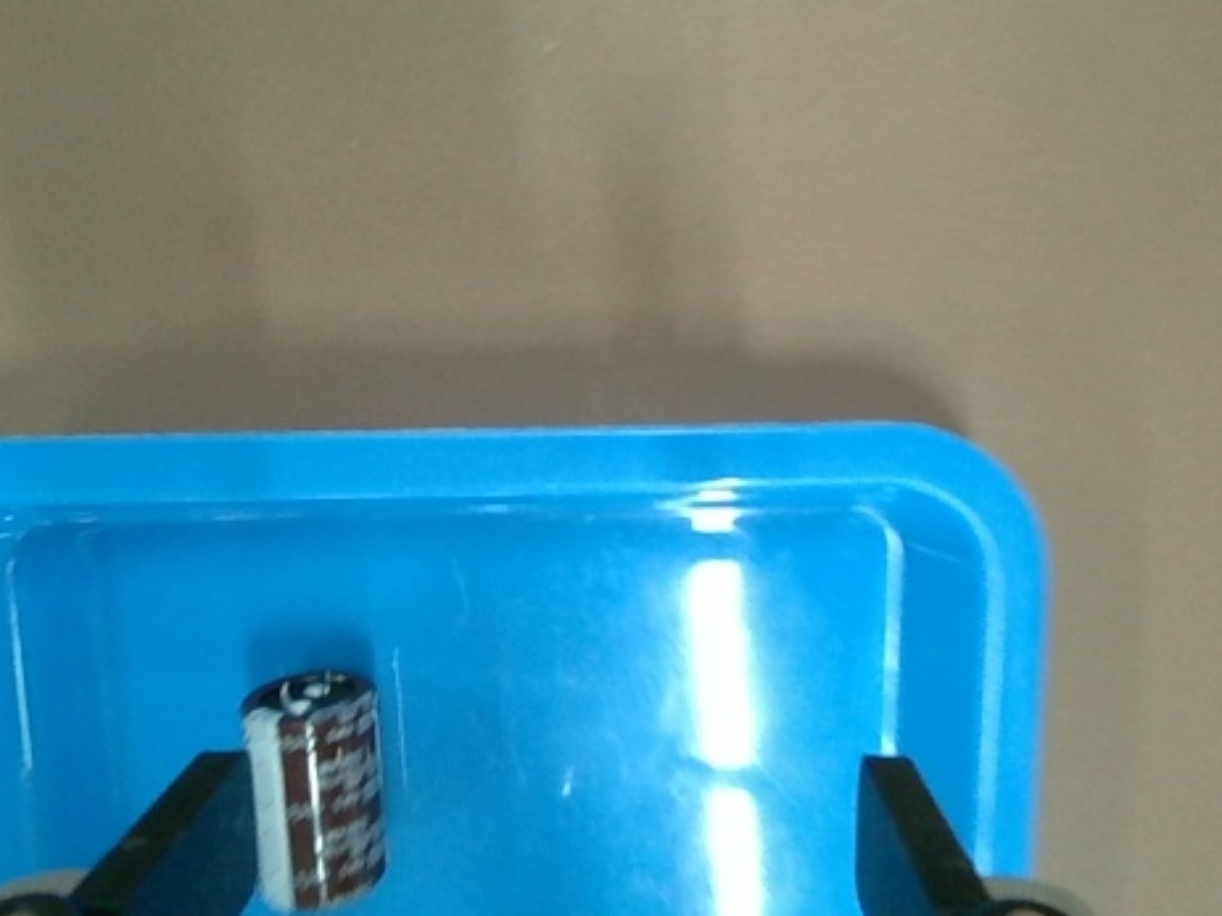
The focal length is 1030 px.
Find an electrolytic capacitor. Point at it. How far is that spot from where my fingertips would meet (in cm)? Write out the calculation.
Where the fingertips would meet: at (556, 812), depth ≈ 16.4 cm
Electrolytic capacitor: at (310, 724), depth ≈ 21.9 cm
Ahead = object depth - fingertip depth = 21.9 - 16.4 = 5.5 cm
Right of the fingertips ≈ -5.6 cm
Down from the fingertips ≈ 0.2 cm
Distance = sqrt(ahead^2 + right^2 + down^2) = sqrt(5.5^2 + (-5.6)^2 + 0.2^2) = 7.9 cm
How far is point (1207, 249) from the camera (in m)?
0.248
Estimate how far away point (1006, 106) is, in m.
0.240
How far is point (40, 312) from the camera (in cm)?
23.4
